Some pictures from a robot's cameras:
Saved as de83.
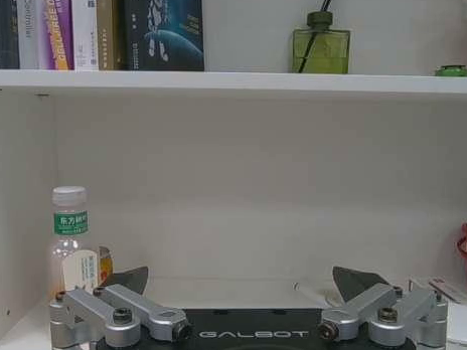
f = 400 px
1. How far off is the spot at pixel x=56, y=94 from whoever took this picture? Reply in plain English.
58.0 cm from the camera.
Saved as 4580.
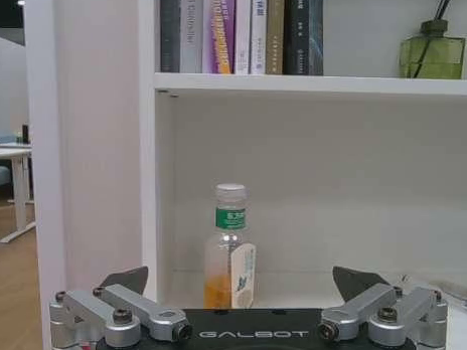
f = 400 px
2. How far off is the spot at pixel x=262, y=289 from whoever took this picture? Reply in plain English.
Maybe 66.2 cm.
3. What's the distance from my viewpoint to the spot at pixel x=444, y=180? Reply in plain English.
72.8 cm, roughly.
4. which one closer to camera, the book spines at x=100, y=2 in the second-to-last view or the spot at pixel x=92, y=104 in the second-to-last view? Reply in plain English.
The book spines at x=100, y=2 in the second-to-last view is closer.
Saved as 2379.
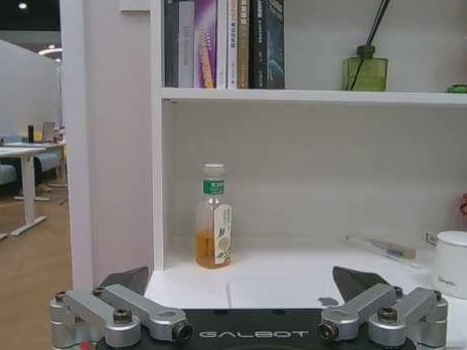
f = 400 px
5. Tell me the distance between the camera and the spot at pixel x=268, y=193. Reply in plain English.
The camera is 95.6 cm from the spot at pixel x=268, y=193.
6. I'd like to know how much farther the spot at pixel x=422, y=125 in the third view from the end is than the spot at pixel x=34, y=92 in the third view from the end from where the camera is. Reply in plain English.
Just about 13.0 cm.
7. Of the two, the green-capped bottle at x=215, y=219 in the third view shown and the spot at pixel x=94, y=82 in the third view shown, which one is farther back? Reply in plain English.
I think the spot at pixel x=94, y=82 in the third view shown.
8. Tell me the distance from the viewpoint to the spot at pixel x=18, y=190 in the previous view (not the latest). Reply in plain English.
Roughly 321.0 cm.
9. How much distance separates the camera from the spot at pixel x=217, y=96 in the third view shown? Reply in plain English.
The depth is 68.9 cm.
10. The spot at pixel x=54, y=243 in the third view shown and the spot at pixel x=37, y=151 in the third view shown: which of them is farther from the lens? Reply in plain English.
The spot at pixel x=37, y=151 in the third view shown is further away.
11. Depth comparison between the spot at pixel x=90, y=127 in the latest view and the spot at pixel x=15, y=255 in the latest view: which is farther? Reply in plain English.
Farther: the spot at pixel x=15, y=255 in the latest view
